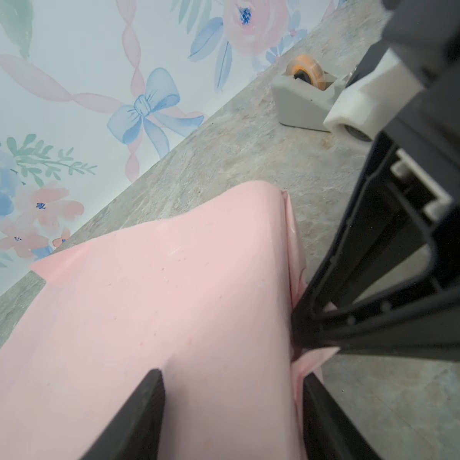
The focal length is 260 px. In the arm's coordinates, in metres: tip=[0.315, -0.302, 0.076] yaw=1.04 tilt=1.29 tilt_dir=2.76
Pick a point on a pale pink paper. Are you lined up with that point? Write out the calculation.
Pale pink paper: pixel (174, 294)
Going straight down, the gripper lands at: (231, 385)
Gap right in the picture ≈ -0.030 m
Gap up in the picture ≈ 0.043 m
Picture right, in the arm's axes = (cos(yaw), sin(yaw)) = (cos(1.04), sin(1.04)) = (0.506, 0.862)
Picture up, in the arm's axes = (-sin(yaw), cos(yaw)) = (-0.862, 0.506)
Move = gap right * picture right + gap up * picture up = -0.030 * (0.506, 0.862) + 0.043 * (-0.862, 0.506) = (-0.052, -0.004) m
Goal = tip + move = (0.315, -0.302) + (-0.052, -0.004) = (0.263, -0.306) m
Distance to move = sqrt((-0.052)^2 + (-0.004)^2) = 0.052 m
Lined up (within 0.02 m)? 0.052 >= 0.02, so no
